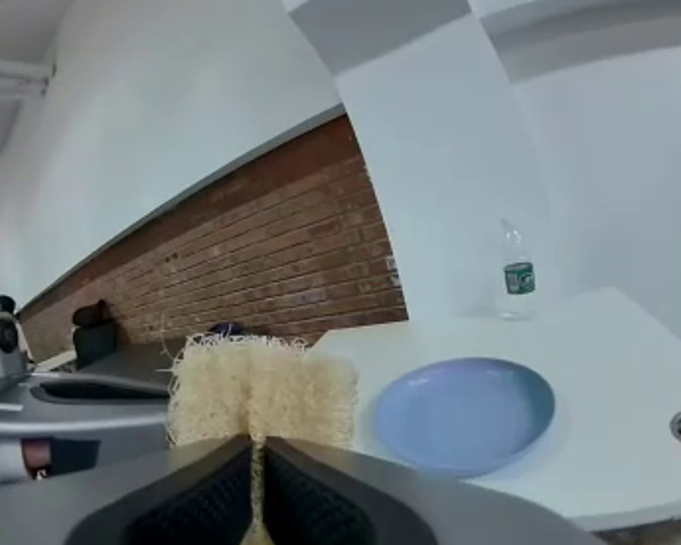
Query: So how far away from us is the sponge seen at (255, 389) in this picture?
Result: approximately 106 millimetres
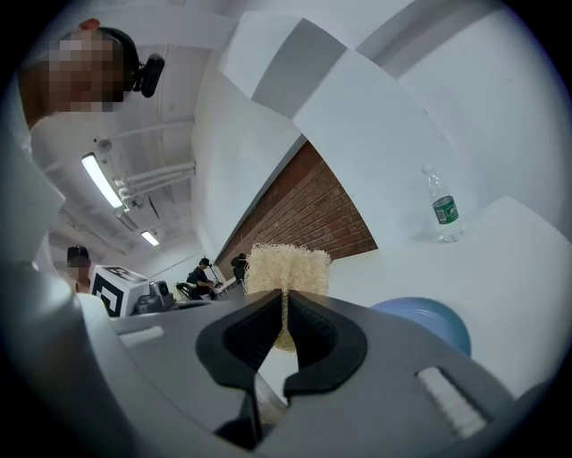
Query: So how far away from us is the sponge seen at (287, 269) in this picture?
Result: approximately 115 millimetres
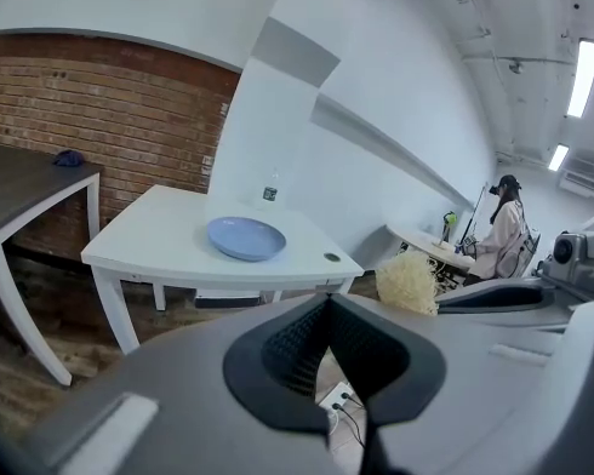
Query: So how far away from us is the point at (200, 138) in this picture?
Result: approximately 887 millimetres
